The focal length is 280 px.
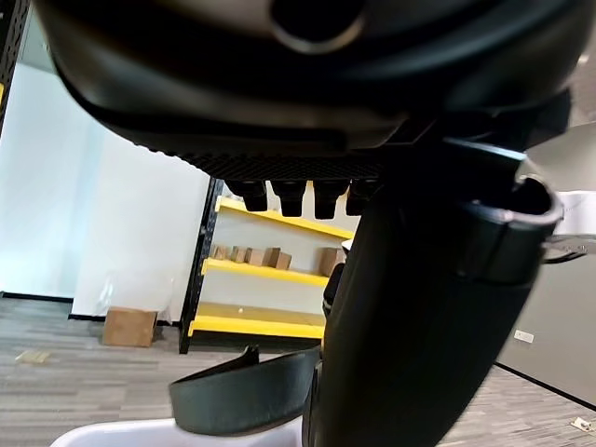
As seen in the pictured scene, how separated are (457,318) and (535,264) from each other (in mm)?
22

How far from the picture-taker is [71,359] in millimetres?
1302

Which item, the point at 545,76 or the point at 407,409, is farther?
the point at 407,409

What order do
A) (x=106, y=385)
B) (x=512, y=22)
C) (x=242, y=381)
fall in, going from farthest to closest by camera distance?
(x=106, y=385) > (x=242, y=381) > (x=512, y=22)

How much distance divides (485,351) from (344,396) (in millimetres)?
41

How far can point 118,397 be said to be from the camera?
113.5 cm

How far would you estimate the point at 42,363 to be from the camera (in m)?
1.22

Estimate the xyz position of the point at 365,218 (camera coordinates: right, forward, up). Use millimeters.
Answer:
(15, 76, 4)

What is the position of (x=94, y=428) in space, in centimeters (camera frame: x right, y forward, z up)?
(-30.3, 39.1, -27.2)

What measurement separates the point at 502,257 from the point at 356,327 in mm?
40

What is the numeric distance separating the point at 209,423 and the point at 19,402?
134.5cm

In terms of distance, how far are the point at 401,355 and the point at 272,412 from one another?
12.8cm

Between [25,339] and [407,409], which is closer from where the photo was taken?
[407,409]

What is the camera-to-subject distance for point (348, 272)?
0.08m

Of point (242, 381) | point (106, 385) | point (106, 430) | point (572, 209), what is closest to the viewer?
point (242, 381)

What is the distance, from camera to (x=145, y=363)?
1.42 metres

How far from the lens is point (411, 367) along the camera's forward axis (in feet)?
0.24

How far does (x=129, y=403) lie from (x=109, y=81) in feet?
4.72

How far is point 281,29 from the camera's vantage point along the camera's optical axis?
4.4cm

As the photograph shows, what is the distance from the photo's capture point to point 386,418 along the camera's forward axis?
3.21 inches

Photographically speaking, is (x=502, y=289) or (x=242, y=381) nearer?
(x=502, y=289)

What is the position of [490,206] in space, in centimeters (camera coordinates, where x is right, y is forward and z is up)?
(4.0, 6.2, 0.6)

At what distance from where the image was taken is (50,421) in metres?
0.93
